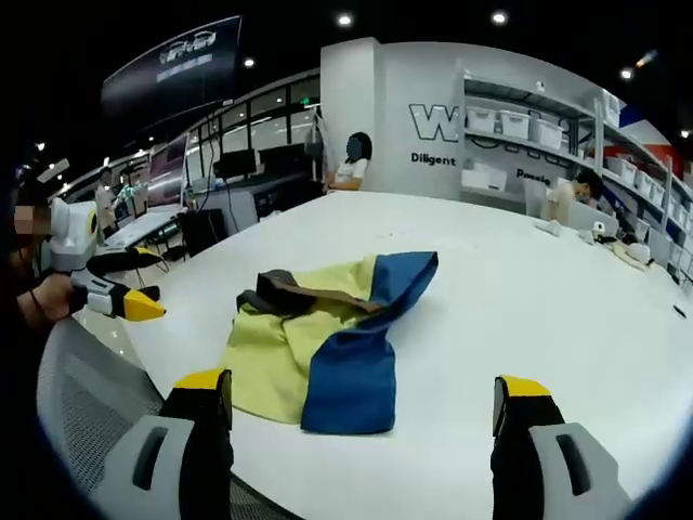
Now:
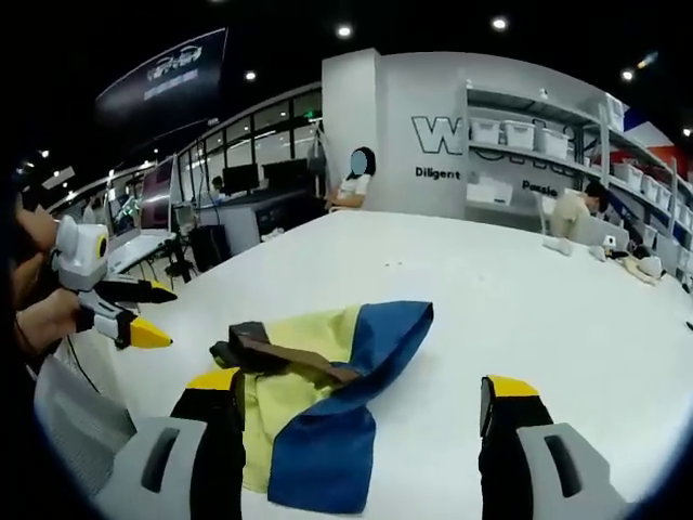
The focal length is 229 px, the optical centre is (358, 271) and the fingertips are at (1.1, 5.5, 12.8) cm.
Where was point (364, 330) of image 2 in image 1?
[381, 273]
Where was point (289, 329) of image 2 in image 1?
[314, 276]
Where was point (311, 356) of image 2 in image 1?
[336, 294]
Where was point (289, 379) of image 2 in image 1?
[316, 316]
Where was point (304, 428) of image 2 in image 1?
[339, 348]
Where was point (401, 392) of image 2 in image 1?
[413, 329]
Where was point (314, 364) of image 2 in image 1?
[340, 299]
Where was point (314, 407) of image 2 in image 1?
[345, 331]
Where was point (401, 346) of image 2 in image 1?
[413, 284]
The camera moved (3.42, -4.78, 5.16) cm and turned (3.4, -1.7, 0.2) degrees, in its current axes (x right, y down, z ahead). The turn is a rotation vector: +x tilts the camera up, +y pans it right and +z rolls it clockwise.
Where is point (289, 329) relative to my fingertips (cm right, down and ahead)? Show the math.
In image 1: (314, 276)
Lens distortion: too large to triangulate
Depth by eye ≈ 28.0 cm
Right of the camera ≈ -8.9 cm
Down from the camera ≈ 7.6 cm
From the fingertips = (right, down, depth) - fingertips = (-8.9, 7.6, 28.0) - (1.1, 5.5, 12.8) = (-10.0, 2.1, 15.2) cm
Between the fingers? no
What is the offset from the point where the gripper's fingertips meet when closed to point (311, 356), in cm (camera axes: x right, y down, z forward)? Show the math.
In image 1: (336, 294)
Lens distortion: too large to triangulate
Depth by eye ≈ 23.6 cm
Right of the camera ≈ -5.2 cm
Down from the camera ≈ 9.4 cm
From the fingertips = (right, down, depth) - fingertips = (-5.2, 9.4, 23.6) - (1.1, 5.5, 12.8) = (-6.3, 3.9, 10.8) cm
Between the fingers? no
